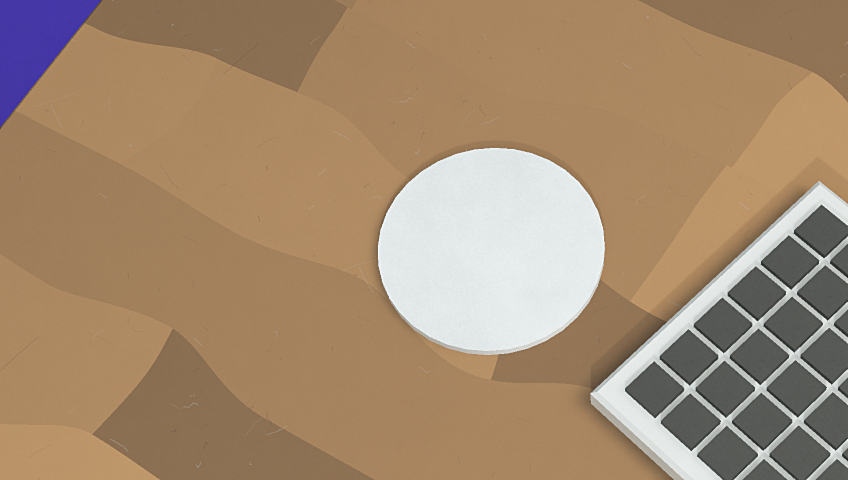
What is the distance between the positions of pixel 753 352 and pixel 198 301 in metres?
0.23

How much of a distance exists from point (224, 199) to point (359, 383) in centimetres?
10.5

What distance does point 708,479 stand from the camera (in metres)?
0.76

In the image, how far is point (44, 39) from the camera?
1873mm

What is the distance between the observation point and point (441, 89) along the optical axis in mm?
868

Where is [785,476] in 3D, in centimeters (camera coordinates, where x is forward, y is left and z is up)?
(75.8, -13.5, -8.9)

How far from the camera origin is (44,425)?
0.81 metres

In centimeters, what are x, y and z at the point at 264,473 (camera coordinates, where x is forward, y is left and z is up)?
(79.6, 6.3, -9.2)

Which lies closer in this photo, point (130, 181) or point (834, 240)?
point (834, 240)

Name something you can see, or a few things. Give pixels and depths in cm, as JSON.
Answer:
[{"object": "coaster", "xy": [491, 251], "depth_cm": 82.5}]

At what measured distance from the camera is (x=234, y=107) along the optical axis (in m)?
0.87

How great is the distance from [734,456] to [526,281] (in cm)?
11.4

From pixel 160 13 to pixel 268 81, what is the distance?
0.06 metres

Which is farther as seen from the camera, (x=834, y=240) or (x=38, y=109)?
(x=38, y=109)

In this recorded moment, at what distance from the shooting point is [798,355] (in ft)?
2.56

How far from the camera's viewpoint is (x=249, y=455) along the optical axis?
800 mm

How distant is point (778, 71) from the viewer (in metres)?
0.85
